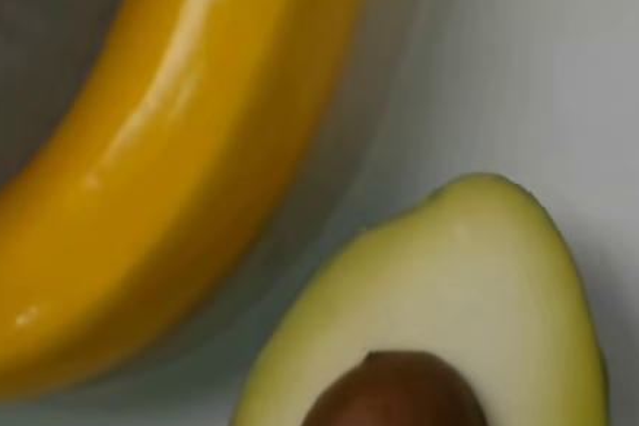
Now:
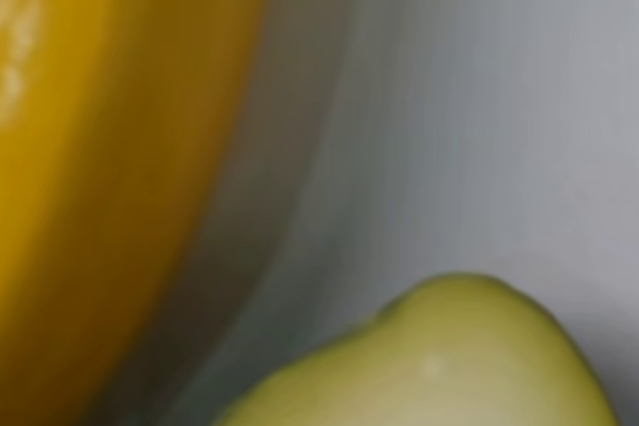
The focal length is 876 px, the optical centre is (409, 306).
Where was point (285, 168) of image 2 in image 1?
[362, 116]
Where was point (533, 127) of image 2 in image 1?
[534, 94]
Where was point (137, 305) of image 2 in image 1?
[272, 185]
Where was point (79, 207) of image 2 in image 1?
[252, 108]
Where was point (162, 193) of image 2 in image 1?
[296, 109]
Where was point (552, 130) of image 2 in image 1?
[547, 96]
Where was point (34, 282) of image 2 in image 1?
[222, 152]
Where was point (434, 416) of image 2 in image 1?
[460, 260]
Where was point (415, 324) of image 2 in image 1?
[450, 204]
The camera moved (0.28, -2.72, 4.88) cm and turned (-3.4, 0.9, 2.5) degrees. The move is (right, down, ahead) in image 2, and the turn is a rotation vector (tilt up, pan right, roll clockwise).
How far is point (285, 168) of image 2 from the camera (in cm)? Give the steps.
Same point in image 1: (362, 116)
Lens distortion: small
With the camera's turn undone = (362, 116) rotated by (3.4, -0.9, -2.5) degrees = (338, 63)
Disparity in y = 63 − 168 = -105 px
Pixels from centre = 63 − 306 = -243 px
Depth = (focal length × move down − pixels from centre × move ahead) / disparity = (876 × (-2.72) − (-243) × 4.88) / (-105) = (-2382.72 − (-1185.84)) / (-105) = -1196.88 / (-105) = 11.4 cm
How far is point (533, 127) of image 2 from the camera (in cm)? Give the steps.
Same point in image 1: (534, 94)
Lens distortion: small
With the camera's turn undone = (534, 94) rotated by (3.4, -0.9, -2.5) degrees = (511, 34)
Disparity in y = 34 − 127 = -93 px
Pixels from centre = 34 − 306 = -272 px
Depth = (focal length × move down − pixels from centre × move ahead) / disparity = (876 × (-2.72) − (-272) × 4.88) / (-93) = (-2382.72 − (-1327.36)) / (-93) = -1055.36 / (-93) = 11.3 cm
